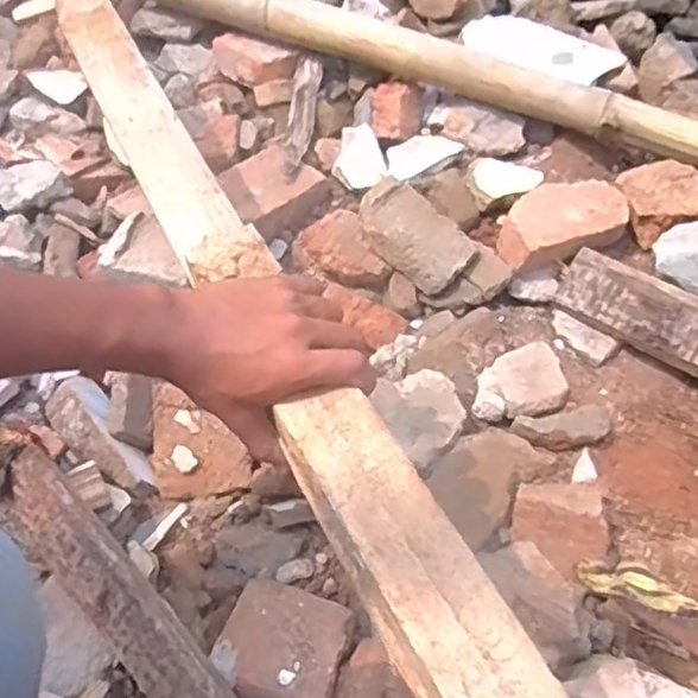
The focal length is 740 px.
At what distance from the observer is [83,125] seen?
2.745 ft

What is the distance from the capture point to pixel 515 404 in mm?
678

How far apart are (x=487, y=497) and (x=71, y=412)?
0.37m

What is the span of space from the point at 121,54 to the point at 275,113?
7.75 inches

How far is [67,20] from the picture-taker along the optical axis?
0.72 metres

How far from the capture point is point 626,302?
695 millimetres

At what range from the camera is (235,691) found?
53.8 cm

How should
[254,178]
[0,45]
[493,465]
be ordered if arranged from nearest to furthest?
[493,465]
[254,178]
[0,45]

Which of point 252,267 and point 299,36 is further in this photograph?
point 299,36

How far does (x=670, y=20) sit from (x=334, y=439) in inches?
31.44

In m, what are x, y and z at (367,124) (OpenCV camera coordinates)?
(0.021, -0.258, 0.846)

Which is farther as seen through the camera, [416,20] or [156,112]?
[416,20]

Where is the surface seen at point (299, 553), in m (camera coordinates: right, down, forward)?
(-0.041, 0.172, 0.619)

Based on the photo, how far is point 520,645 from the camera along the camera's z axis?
37.9 centimetres

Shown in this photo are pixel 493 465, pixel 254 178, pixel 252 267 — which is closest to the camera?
pixel 252 267

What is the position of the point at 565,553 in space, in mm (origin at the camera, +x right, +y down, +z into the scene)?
(183, 173, 624)

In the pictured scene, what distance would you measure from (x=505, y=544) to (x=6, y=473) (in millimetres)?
407

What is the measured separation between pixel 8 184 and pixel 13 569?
2.102 feet

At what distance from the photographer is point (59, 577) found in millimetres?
554

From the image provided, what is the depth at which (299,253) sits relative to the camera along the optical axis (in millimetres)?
773

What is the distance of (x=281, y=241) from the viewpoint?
0.77 meters

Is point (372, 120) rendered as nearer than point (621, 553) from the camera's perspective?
No

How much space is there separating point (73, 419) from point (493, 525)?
0.37 m
